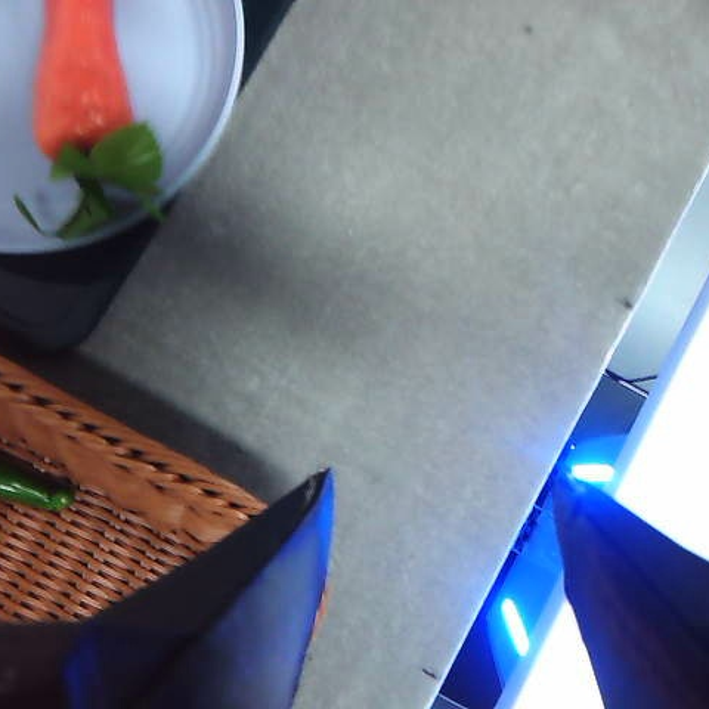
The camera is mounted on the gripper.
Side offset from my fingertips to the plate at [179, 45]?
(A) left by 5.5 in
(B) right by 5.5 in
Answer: (A) left by 5.5 in
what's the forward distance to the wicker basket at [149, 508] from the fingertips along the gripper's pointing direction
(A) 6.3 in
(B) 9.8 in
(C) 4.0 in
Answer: (A) 6.3 in
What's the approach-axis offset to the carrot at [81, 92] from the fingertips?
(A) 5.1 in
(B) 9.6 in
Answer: (B) 9.6 in
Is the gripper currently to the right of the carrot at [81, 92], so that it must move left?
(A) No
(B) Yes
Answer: (B) Yes
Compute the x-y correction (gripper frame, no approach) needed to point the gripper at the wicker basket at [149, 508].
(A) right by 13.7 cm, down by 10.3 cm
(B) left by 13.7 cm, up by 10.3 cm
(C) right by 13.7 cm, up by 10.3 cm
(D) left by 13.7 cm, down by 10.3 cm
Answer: (D) left by 13.7 cm, down by 10.3 cm
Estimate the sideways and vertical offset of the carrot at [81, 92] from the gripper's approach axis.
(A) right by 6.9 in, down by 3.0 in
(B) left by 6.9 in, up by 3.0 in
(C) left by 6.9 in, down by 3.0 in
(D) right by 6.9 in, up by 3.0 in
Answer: (B) left by 6.9 in, up by 3.0 in
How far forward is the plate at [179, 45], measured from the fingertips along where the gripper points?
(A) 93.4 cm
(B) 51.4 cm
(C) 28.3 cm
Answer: (C) 28.3 cm
